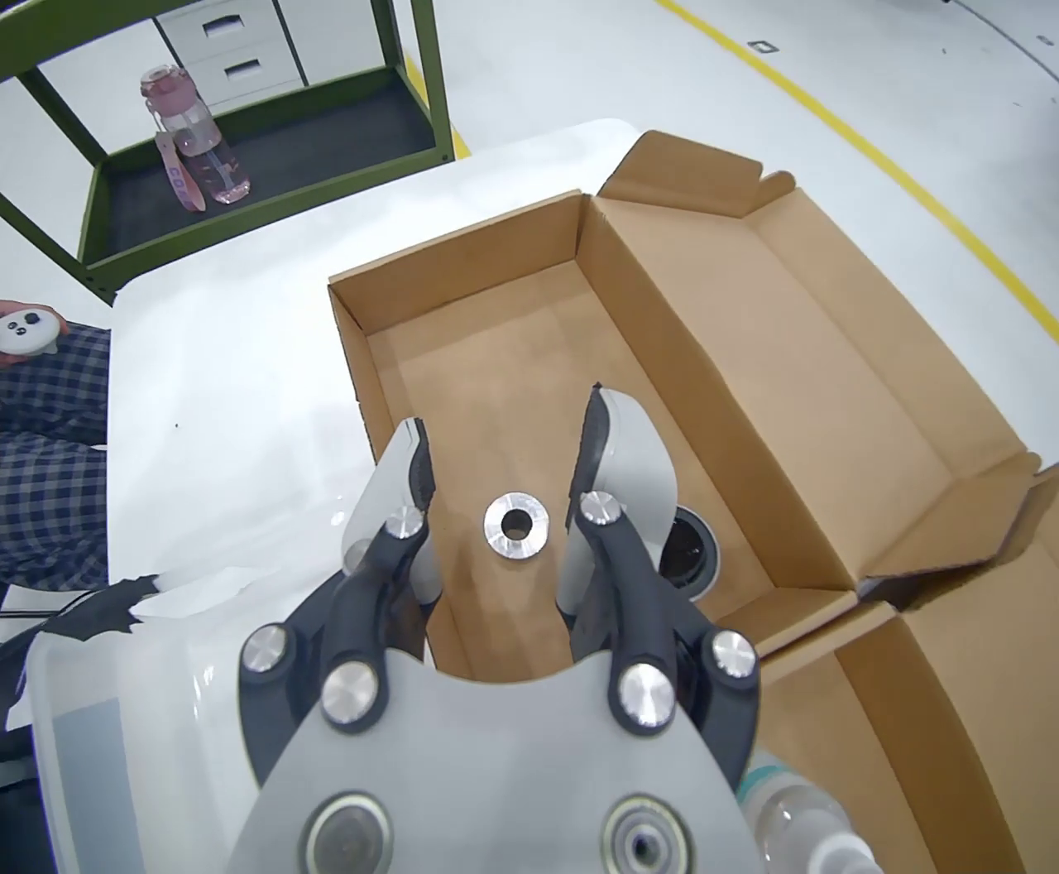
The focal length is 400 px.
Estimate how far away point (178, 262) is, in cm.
39.7
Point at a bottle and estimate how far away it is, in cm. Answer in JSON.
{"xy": [170, 95], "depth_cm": 55.7}
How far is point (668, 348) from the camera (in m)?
0.281
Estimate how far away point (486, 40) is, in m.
1.723
